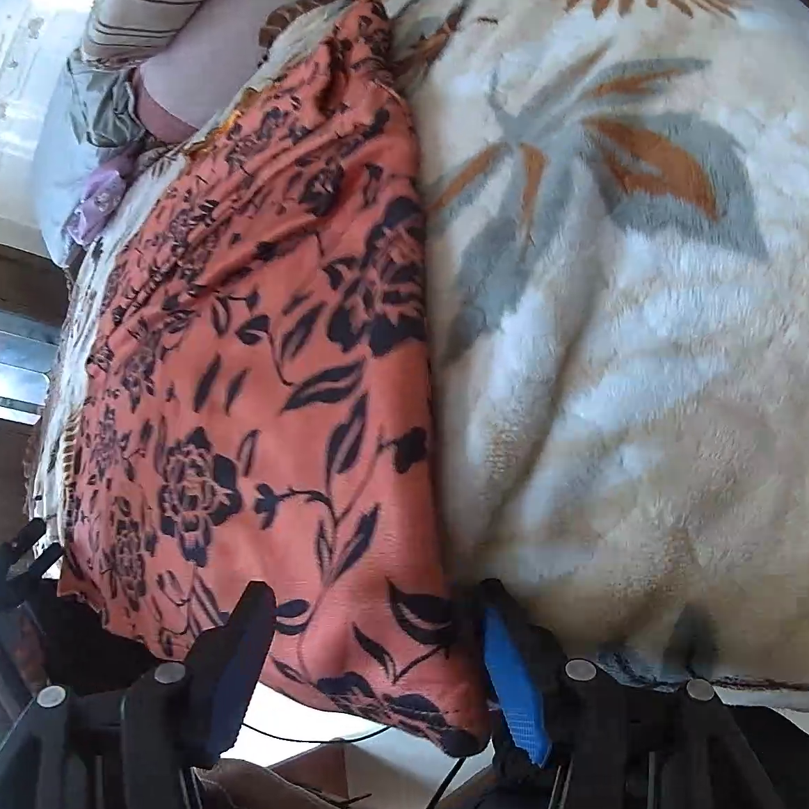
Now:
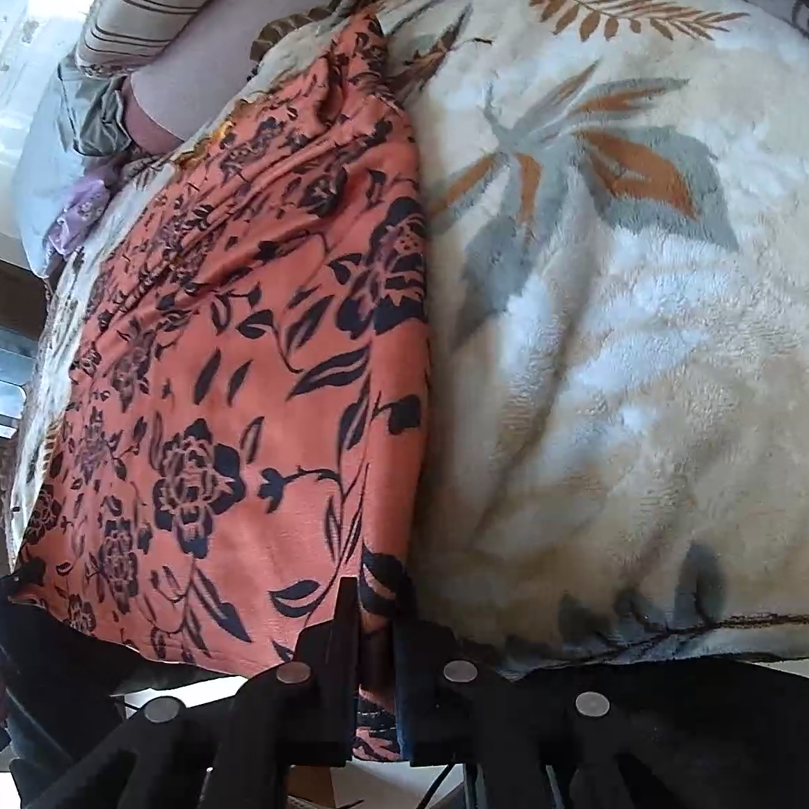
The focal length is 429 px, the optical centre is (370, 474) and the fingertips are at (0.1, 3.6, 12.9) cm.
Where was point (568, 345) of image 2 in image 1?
[566, 370]
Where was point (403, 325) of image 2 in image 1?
[403, 348]
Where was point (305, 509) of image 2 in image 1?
[296, 529]
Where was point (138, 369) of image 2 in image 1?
[145, 370]
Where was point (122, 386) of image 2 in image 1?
[131, 386]
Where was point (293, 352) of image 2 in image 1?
[287, 362]
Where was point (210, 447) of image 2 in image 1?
[209, 457]
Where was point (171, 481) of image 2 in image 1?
[174, 487]
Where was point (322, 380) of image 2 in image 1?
[313, 395]
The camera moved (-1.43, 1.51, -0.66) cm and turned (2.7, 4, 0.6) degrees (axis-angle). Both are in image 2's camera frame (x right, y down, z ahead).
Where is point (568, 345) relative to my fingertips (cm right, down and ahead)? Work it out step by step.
Same point in image 1: (566, 370)
Lens distortion: too large to triangulate
Depth ≈ 11.0 cm
Right of the camera ≈ 5.7 cm
Down from the camera ≈ -3.7 cm
Offset = (right, down, depth) - fingertips = (5.7, -3.7, 11.0) - (0.1, 3.6, 12.9) = (5.6, -7.3, -1.9) cm
Between the fingers? no
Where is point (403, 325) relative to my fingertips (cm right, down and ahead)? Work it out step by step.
Same point in image 1: (403, 348)
Lens distortion: small
With the camera's turn undone = (403, 348) rotated by (-2.7, -4, -0.6) degrees = (372, 370)
Parallax in y = 370 - 325 = 45 px
Pixels from centre = 370 - 474 = -104 px
Depth = (focal length * move down - pixels from centre * move ahead) / parallax = (429 * 1.51 - (-104) * (-0.66)) / 45 = (647.79 - 68.64) / 45 = 579.15 / 45 = 12.9 cm
Right of the camera ≈ 1.1 cm
Down from the camera ≈ -4.7 cm
Offset = (right, down, depth) - fingertips = (1.1, -4.7, 12.9) - (0.1, 3.6, 12.9) = (1.0, -8.3, 0.0) cm
Between the fingers? no
